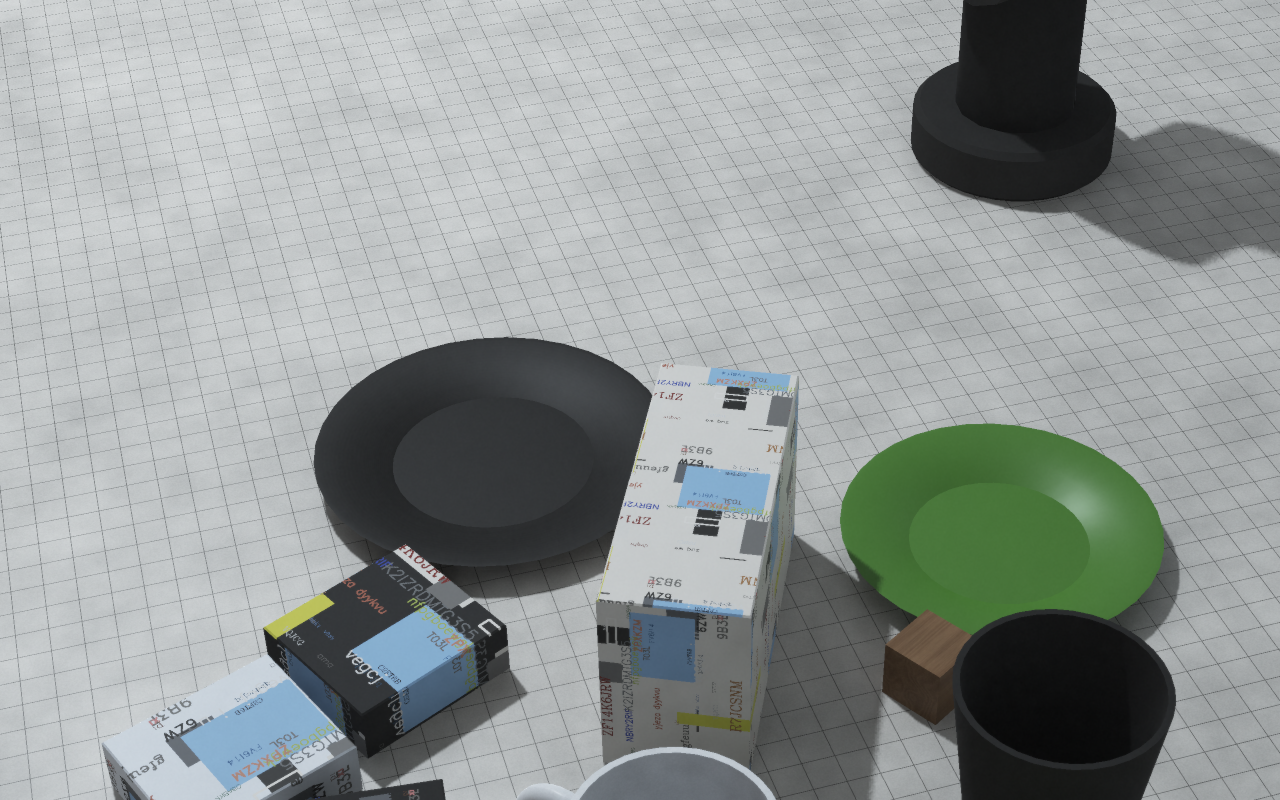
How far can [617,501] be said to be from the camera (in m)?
1.130

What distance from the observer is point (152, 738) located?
38.82 inches

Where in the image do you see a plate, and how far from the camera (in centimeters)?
(1000,526), 112.1 centimeters

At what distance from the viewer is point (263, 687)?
1009mm

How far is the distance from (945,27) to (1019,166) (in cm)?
22.3

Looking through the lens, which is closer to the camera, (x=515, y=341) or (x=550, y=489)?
(x=550, y=489)

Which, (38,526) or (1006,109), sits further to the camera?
(1006,109)

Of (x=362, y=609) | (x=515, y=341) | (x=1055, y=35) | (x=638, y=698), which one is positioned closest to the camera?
(x=638, y=698)

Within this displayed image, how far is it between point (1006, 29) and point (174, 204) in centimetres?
52.0

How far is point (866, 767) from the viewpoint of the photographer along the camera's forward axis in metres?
1.003

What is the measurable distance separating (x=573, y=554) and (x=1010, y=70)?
43.1 cm

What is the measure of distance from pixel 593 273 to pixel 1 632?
40.9cm

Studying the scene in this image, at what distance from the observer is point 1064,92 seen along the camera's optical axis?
1347 millimetres

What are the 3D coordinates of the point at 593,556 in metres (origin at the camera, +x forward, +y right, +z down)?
(1.116, -0.023, 0.079)

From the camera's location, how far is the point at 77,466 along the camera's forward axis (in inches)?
46.42

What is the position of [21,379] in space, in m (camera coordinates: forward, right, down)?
(1.239, -0.347, -0.011)

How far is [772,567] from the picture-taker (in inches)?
39.93

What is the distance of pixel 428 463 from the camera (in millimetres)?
1169
